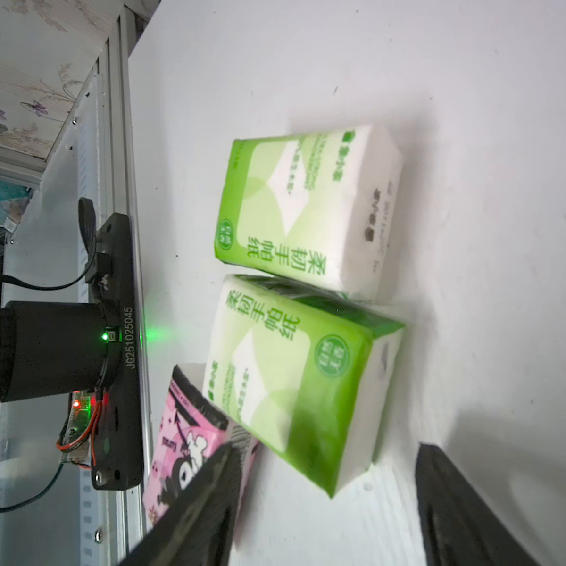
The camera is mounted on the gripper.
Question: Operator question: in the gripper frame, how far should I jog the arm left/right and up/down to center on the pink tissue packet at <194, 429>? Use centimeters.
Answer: left: 5.5 cm; down: 2.8 cm

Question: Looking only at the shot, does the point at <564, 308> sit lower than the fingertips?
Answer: no

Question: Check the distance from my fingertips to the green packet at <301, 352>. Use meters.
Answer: roughly 0.031 m

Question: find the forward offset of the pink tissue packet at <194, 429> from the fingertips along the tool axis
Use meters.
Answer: roughly 0.034 m

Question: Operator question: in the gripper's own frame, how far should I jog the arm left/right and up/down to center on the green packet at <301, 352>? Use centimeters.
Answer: left: 0.6 cm; up: 2.0 cm

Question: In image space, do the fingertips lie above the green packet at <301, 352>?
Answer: no

